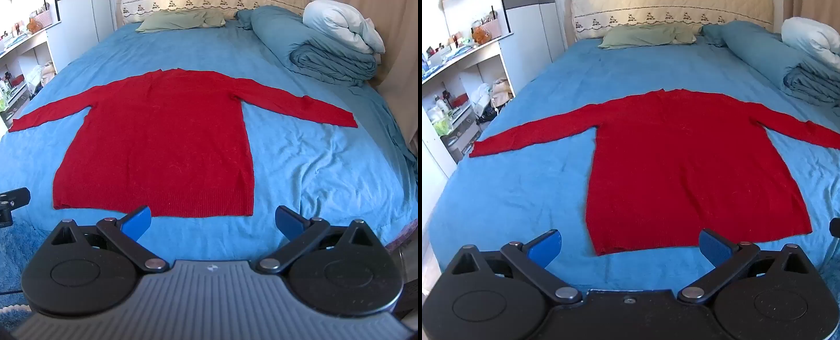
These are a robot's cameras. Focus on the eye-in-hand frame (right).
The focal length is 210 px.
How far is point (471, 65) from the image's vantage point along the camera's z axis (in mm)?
930

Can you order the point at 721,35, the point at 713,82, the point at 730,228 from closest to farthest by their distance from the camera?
the point at 730,228 → the point at 713,82 → the point at 721,35

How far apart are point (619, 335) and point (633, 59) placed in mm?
1221

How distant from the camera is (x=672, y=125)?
55.2cm

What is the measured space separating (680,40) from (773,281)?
63.13 inches

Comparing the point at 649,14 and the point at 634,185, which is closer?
the point at 634,185

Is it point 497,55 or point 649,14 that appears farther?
point 649,14

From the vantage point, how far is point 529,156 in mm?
518

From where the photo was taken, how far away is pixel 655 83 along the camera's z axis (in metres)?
0.800

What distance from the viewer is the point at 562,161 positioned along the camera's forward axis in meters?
0.487

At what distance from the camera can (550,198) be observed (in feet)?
1.333

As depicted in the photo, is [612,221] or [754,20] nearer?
[612,221]

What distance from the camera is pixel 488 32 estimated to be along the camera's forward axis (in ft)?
2.686

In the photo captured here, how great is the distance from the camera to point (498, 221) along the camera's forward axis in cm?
36.0

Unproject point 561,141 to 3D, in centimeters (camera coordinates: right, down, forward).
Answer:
(-18.1, -7.5, 54.2)

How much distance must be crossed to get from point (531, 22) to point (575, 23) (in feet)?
1.694

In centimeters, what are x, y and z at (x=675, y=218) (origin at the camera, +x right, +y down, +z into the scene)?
(7.1, 7.6, 33.2)

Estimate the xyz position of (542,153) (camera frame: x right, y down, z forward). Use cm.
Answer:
(-22.6, -4.2, 51.8)

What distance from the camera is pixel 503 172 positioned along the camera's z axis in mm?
478

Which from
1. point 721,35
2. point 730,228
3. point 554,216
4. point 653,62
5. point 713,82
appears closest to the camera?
point 730,228

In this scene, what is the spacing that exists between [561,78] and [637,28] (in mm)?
884

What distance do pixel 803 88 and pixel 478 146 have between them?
4.164 feet

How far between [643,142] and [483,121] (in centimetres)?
123.3
